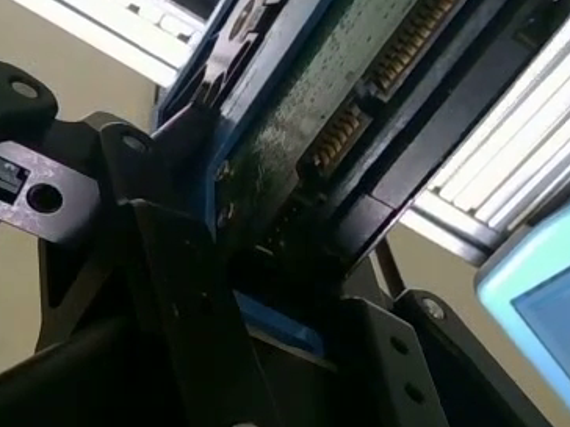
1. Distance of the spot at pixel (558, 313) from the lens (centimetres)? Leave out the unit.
55.0
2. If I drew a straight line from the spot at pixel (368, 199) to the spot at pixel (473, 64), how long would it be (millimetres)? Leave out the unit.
28
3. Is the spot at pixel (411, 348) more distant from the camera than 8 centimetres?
Yes.
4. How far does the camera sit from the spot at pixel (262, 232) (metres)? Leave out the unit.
0.110
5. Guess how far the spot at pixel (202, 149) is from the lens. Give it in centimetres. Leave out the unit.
14.1
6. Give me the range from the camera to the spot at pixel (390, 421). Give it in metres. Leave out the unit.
0.086
